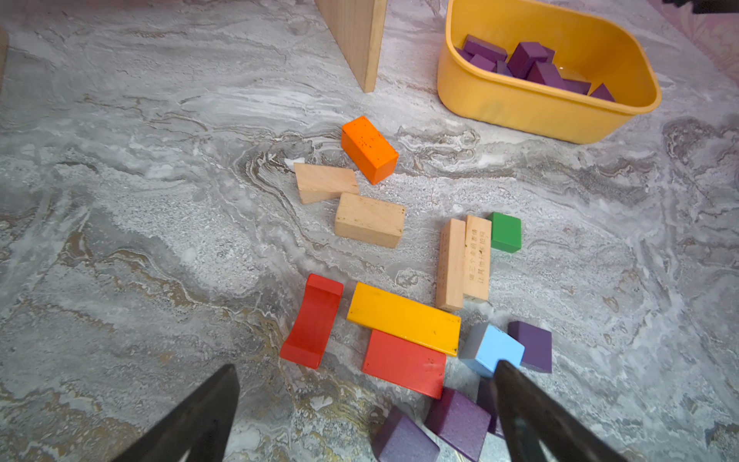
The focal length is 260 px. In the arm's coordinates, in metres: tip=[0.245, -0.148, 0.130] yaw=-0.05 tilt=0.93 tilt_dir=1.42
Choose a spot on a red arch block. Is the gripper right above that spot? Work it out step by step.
Red arch block: at (304, 347)
Going straight down, the gripper lands at: (346, 368)
Gap right in the picture ≈ -0.033 m
Gap up in the picture ≈ 0.012 m
Picture right, in the arm's axes = (cos(yaw), sin(yaw)) = (cos(-0.05), sin(-0.05)) = (0.999, -0.050)
Picture up, in the arm's axes = (-sin(yaw), cos(yaw)) = (0.050, 0.999)
Move = gap right · picture right + gap up · picture up = -0.033 · (0.999, -0.050) + 0.012 · (0.050, 0.999) = (-0.032, 0.014) m
Target = tip + move = (0.245, -0.148) + (-0.032, 0.014) = (0.213, -0.134) m
Length of the move = √((-0.032)² + 0.014²) = 0.035 m
Lined up (within 0.02 m)? 0.035 ≥ 0.02, so no
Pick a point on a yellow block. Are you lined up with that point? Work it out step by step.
Yellow block: at (381, 310)
Going straight down, the gripper lands at: (346, 368)
Gap right in the picture ≈ 0.025 m
Gap up in the picture ≈ 0.039 m
Picture right, in the arm's axes = (cos(yaw), sin(yaw)) = (cos(-0.05), sin(-0.05)) = (0.999, -0.050)
Picture up, in the arm's axes = (-sin(yaw), cos(yaw)) = (0.050, 0.999)
Move = gap right · picture right + gap up · picture up = 0.025 · (0.999, -0.050) + 0.039 · (0.050, 0.999) = (0.027, 0.038) m
Target = tip + move = (0.245, -0.148) + (0.027, 0.038) = (0.272, -0.110) m
Length of the move = √(0.027² + 0.038²) = 0.047 m
Lined up (within 0.02 m)? 0.047 ≥ 0.02, so no
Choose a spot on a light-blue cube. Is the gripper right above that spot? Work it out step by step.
Light-blue cube: at (491, 345)
Going straight down, the gripper lands at: (346, 368)
Gap right in the picture ≈ 0.105 m
Gap up in the picture ≈ 0.014 m
Picture right, in the arm's axes = (cos(yaw), sin(yaw)) = (cos(-0.05), sin(-0.05)) = (0.999, -0.050)
Picture up, in the arm's axes = (-sin(yaw), cos(yaw)) = (0.050, 0.999)
Move = gap right · picture right + gap up · picture up = 0.105 · (0.999, -0.050) + 0.014 · (0.050, 0.999) = (0.106, 0.009) m
Target = tip + move = (0.245, -0.148) + (0.106, 0.009) = (0.351, -0.139) m
Length of the move = √(0.106² + 0.009²) = 0.106 m
Lined up (within 0.02 m)? 0.106 ≥ 0.02, so no
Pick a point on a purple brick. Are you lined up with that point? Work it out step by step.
Purple brick: at (458, 419)
Going straight down, the gripper lands at: (346, 368)
Gap right in the picture ≈ 0.073 m
Gap up in the picture ≈ -0.028 m
Picture right, in the arm's axes = (cos(yaw), sin(yaw)) = (cos(-0.05), sin(-0.05)) = (0.999, -0.050)
Picture up, in the arm's axes = (-sin(yaw), cos(yaw)) = (0.050, 0.999)
Move = gap right · picture right + gap up · picture up = 0.073 · (0.999, -0.050) + (-0.028) · (0.050, 0.999) = (0.072, -0.032) m
Target = tip + move = (0.245, -0.148) + (0.072, -0.032) = (0.317, -0.180) m
Length of the move = √(0.072² + (-0.032)²) = 0.079 m
Lined up (within 0.02 m)? 0.079 ≥ 0.02, so no
